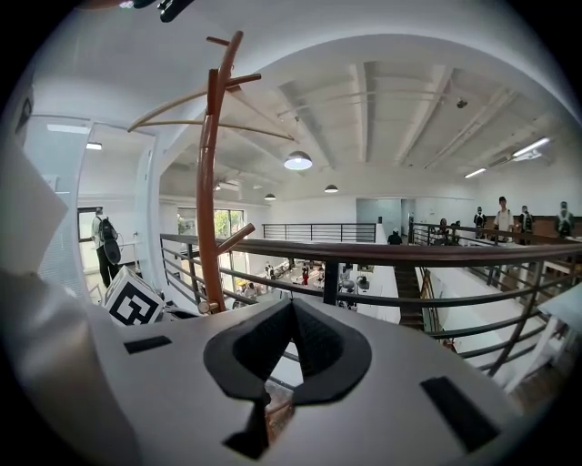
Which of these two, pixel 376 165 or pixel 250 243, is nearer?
pixel 250 243

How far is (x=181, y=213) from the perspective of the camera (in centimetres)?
449.7

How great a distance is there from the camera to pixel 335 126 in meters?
3.280

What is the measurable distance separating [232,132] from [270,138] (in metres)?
1.118

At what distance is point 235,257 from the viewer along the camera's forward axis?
642.9 cm

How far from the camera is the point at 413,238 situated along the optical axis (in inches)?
181.20

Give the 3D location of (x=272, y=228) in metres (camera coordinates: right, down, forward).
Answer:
(-1.146, -0.179, 7.651)

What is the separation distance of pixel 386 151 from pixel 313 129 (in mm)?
3077

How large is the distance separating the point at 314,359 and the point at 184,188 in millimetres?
5979

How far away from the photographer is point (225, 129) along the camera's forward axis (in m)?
2.675

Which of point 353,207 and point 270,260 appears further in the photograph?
point 270,260

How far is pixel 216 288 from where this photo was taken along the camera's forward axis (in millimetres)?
240

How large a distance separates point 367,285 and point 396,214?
10.924 ft

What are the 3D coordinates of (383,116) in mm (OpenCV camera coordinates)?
(2321, -2978, 2513)

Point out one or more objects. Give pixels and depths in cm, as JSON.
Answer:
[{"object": "railing", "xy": [409, 252], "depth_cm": 41.6}]

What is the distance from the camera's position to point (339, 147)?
14.382 ft

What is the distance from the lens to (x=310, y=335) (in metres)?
0.081

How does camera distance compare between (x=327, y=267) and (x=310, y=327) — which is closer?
(x=310, y=327)
